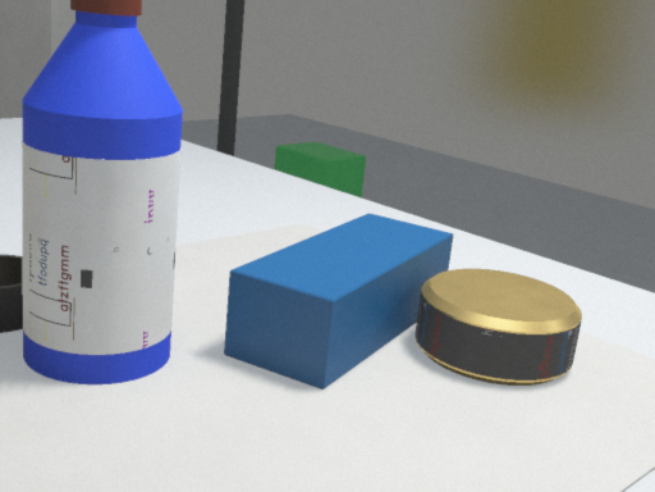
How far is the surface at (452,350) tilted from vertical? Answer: 0 degrees
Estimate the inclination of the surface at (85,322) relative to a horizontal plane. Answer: 90 degrees
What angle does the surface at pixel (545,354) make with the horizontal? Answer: 90 degrees
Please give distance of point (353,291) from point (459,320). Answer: 0.058m
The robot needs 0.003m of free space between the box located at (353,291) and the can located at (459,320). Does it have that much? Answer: Yes
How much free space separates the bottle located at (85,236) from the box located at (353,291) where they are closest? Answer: 0.026m
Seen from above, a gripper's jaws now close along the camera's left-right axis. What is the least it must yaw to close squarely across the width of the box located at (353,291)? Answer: 28 degrees
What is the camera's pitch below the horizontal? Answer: 18 degrees
